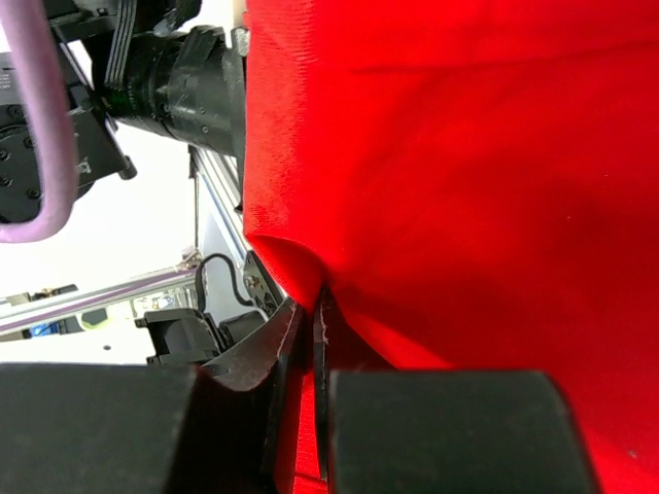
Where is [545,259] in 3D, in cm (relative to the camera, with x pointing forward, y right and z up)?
(15.8, 8.5, -0.3)

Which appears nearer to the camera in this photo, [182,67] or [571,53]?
[571,53]

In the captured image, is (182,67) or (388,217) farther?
(182,67)

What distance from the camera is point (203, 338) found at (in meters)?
0.392

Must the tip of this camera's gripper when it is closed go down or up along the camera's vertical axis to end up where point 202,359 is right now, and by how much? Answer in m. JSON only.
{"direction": "down", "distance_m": 0.082}

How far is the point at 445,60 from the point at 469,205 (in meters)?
0.056

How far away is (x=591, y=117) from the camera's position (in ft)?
0.456

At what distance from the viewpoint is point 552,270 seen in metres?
0.158

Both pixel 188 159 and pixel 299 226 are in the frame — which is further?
pixel 188 159

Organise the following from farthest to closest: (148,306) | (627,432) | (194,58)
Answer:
1. (148,306)
2. (194,58)
3. (627,432)

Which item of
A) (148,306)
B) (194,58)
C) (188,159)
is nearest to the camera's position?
(194,58)

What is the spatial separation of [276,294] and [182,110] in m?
0.290

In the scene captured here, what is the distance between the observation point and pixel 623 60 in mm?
128

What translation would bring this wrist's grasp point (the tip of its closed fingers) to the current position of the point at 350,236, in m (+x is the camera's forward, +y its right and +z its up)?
(0.002, 0.014, 0.023)

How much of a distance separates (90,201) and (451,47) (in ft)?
1.898

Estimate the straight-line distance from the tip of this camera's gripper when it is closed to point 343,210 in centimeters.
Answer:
3.4

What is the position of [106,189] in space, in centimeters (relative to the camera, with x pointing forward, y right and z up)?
(57.3, -32.0, 9.1)

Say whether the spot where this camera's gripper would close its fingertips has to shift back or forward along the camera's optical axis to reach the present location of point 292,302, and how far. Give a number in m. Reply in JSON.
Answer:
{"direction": "back", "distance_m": 0.024}

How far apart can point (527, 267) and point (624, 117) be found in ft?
0.200

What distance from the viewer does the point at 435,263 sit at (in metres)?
0.164

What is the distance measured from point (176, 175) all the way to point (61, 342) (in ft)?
1.108

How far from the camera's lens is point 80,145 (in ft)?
0.643

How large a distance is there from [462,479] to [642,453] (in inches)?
6.46

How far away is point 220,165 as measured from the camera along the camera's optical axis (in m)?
0.530

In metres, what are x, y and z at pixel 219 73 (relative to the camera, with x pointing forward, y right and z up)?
(0.178, -0.049, 0.080)

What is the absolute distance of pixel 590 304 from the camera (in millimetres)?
152

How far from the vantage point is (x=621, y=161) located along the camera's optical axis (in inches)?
5.40
